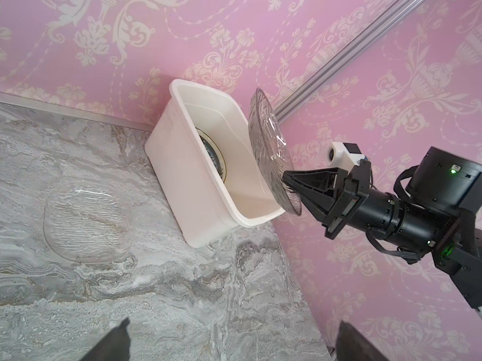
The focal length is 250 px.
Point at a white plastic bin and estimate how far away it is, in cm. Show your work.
Position in the image: (212, 205)
Edge pixels: (173, 80), (234, 228)
Apparent span = sqrt((234 - 173)^2 + (228 - 80)^2) = 160 px
Real span ≈ 30.5 cm
Distance from the camera = focal length * real span / apparent span = 250 * 30.5 / 160 = 47.7 cm
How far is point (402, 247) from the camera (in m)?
0.323
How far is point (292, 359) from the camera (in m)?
0.621
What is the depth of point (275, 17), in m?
0.550
